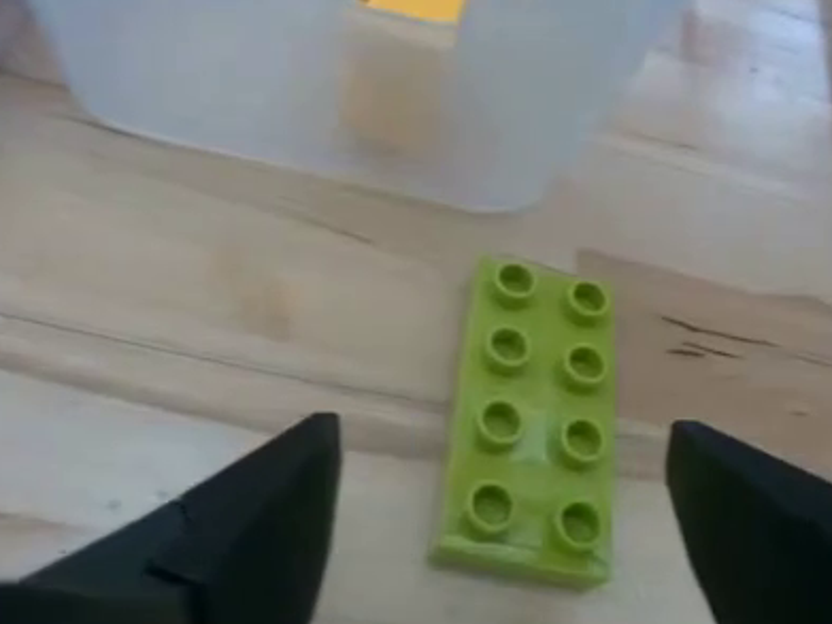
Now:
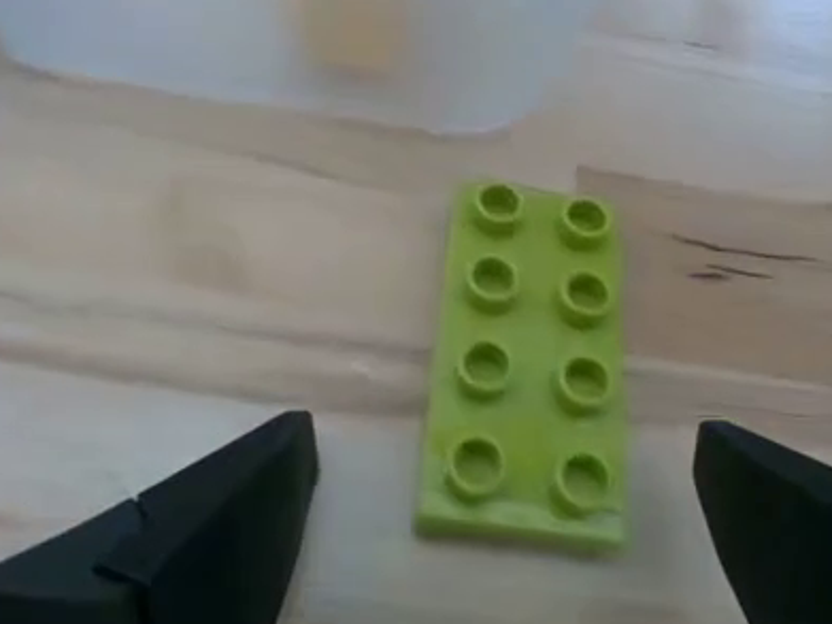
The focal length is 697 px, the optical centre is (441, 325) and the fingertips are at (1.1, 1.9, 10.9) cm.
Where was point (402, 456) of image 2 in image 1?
[424, 495]
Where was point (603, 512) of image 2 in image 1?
[594, 553]
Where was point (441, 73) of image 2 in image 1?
[469, 159]
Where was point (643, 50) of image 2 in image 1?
[637, 147]
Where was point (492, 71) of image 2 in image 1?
[513, 162]
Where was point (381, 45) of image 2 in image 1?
[421, 133]
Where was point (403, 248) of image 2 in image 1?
[428, 310]
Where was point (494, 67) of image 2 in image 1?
[515, 159]
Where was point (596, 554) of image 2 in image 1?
[587, 590]
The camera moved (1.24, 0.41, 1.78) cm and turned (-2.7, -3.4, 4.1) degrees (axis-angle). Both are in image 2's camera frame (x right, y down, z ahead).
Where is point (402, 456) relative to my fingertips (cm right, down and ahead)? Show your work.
Match in image 1: (424, 495)
Lens distortion: small
Without the rotation = (424, 495) rotated by (2.7, 3.4, -4.1) degrees = (476, 460)
Disparity in x = 476 - 402 = 74 px
Pixels from centre = 476 - 441 = 35 px
Depth = (focal length · move right - pixels from centre · move ahead) / disparity = (697 · 1.24 - 35 · 1.78) / 74 = (864.28 - 62.3) / 74 = 801.98 / 74 = 10.8 cm
Right of the camera = (x - centre x) · depth / focal length = (402 - 441) · 10.8 / 697 = -0.6 cm
Down from the camera = (y - centre y) · depth / focal length = (456 - 325) · 10.8 / 697 = 2.0 cm
Offset = (right, down, depth) - fingertips = (-0.6, 2.0, 10.8) - (1.1, 1.9, 10.9) = (-1.7, 0.1, -0.1) cm
Between the fingers? yes
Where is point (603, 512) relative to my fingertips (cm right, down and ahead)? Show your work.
Match in image 1: (594, 553)
Lens distortion: small
Without the rotation = (594, 553) rotated by (2.7, 3.4, -4.1) degrees = (650, 507)
Disparity in x = 650 - 603 = 47 px
Pixels from centre = 650 - 441 = 209 px
Depth = (focal length · move right - pixels from centre · move ahead) / disparity = (697 · 1.24 - 209 · 1.78) / 47 = (864.28 - 372.02) / 47 = 492.26 / 47 = 10.5 cm
Right of the camera = (x - centre x) · depth / focal length = (603 - 441) · 10.5 / 697 = 2.4 cm
Down from the camera = (y - centre y) · depth / focal length = (512 - 325) · 10.5 / 697 = 2.8 cm
Offset = (right, down, depth) - fingertips = (2.4, 2.8, 10.5) - (1.1, 1.9, 10.9) = (1.3, 0.9, -0.4) cm
Between the fingers? yes
